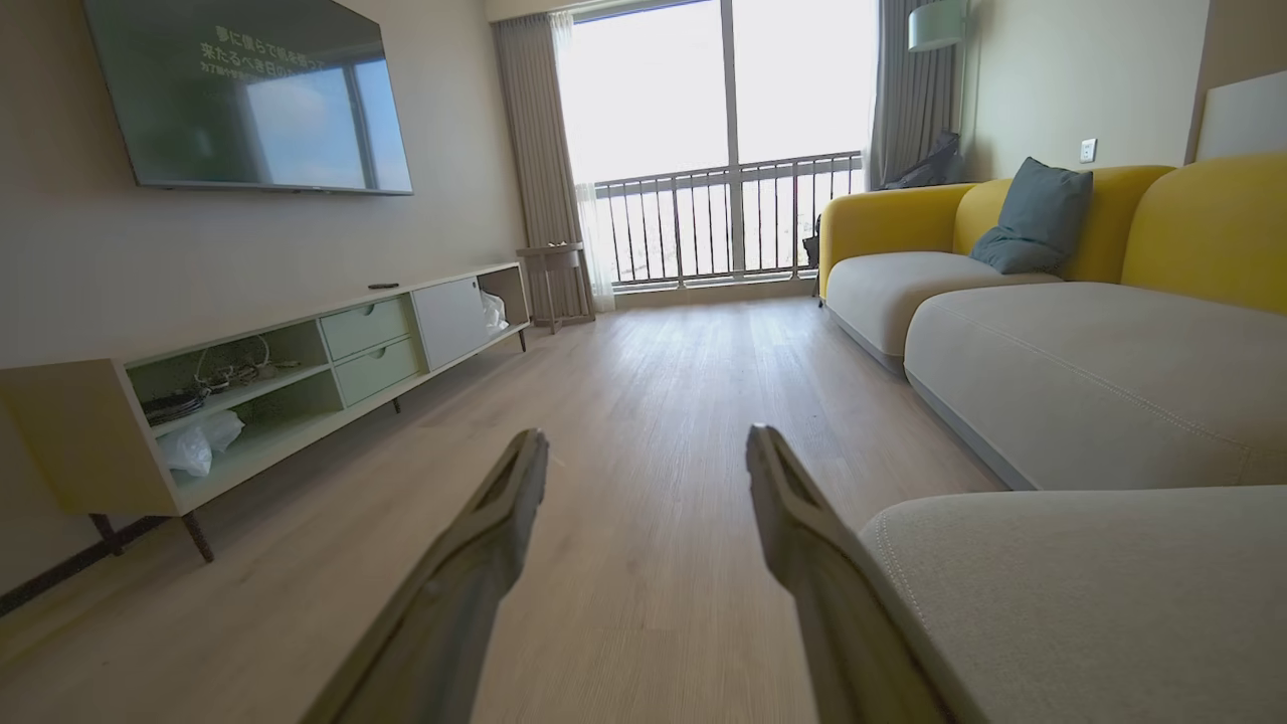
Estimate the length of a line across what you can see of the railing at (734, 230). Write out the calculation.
Physical span ≈ 76.3 cm
Opposite edges: (727, 167), (740, 276)
Apparent span = √((740 - 727)² + (276 - 167)²) = 110 px
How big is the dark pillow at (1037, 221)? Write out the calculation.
Physical span ≈ 31.0 cm
Opposite edges: (1012, 272), (1064, 169)
Apparent span = √((1064 - 1012)² + (272 - 169)²) = 115 px
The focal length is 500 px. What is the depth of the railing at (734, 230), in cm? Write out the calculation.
Depth = focal length × physical span / apparent span = 500 × 76.3 / 110 = 346.8 cm
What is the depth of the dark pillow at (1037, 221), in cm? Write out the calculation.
Depth = focal length × physical span / apparent span = 500 × 31.0 / 115 = 134.8 cm
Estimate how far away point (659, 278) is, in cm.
372.0
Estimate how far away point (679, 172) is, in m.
3.513
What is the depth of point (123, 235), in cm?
121.6
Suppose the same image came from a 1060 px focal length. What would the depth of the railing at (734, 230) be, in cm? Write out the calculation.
Depth = focal length × physical span / apparent span = 1060 × 76.3 / 110 = 735.3 cm
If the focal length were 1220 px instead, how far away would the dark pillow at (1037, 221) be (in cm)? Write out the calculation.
Depth = focal length × physical span / apparent span = 1220 × 31.0 / 115 = 328.9 cm
